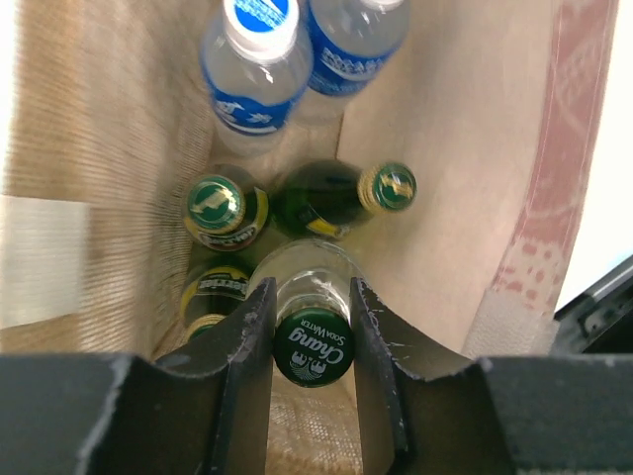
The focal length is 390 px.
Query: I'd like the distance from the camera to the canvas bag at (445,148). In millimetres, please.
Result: 226
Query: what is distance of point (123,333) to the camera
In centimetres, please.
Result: 16.8
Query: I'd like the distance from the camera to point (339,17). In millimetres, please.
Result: 201
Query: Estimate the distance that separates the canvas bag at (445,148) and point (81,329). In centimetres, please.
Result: 20.1
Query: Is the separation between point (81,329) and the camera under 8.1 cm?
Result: No
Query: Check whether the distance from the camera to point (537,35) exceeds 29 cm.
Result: No
